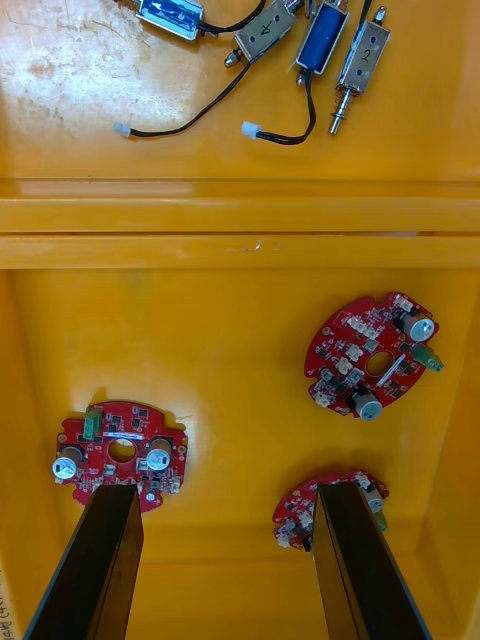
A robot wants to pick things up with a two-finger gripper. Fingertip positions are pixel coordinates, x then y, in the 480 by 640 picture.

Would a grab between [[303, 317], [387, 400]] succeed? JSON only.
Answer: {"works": true}

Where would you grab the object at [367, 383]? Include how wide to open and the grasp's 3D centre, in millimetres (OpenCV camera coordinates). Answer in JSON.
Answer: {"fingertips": [[344, 289], [430, 372]], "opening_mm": 90, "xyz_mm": [104, 15, 257]}

